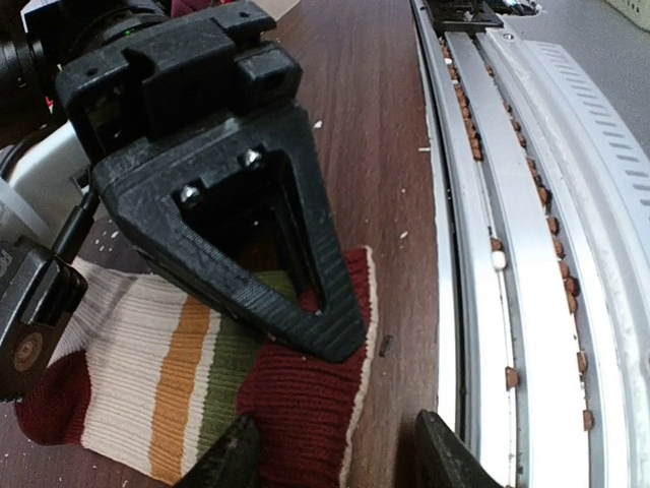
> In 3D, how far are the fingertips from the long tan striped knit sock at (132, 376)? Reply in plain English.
From the fingertips, the distance to the long tan striped knit sock at (132, 376) comes to 90 millimetres.
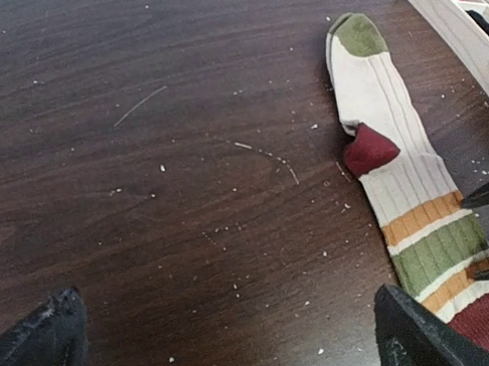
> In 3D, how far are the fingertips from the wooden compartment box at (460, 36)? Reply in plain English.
From the fingertips, the distance to the wooden compartment box at (460, 36) comes to 407 millimetres.
